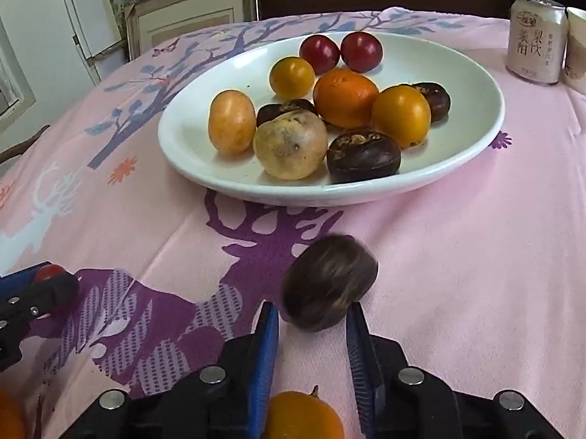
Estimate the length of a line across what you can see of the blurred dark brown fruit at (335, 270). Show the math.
Real size ~ 4.2 cm
Edges: (290, 322), (360, 242)
Apparent size = sqrt((360 - 290)**2 + (322 - 242)**2) = 106 px
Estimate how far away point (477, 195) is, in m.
0.182
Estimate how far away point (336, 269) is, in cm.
12.2
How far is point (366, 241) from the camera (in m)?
0.172
